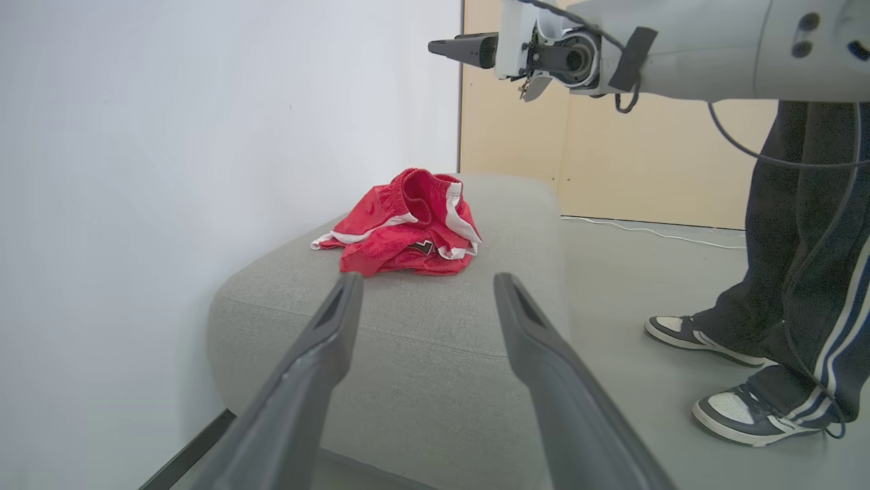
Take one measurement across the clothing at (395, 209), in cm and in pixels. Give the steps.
Actual size ≈ 13.1 cm
Edge pixels: (395, 177), (396, 270)
Size in pixels = √((396 − 395)² + (270 − 177)²) = 93 px
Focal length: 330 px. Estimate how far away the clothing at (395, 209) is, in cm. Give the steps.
Distance = focal length × actual size ÷ size in pixels = 330 × 13.1 ÷ 93 = 46.5 cm
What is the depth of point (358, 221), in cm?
53.8
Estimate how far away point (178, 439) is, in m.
0.538
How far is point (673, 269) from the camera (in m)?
1.294
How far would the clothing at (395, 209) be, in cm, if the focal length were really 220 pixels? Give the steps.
Distance = focal length × actual size ÷ size in pixels = 220 × 13.1 ÷ 93 = 31.0 cm
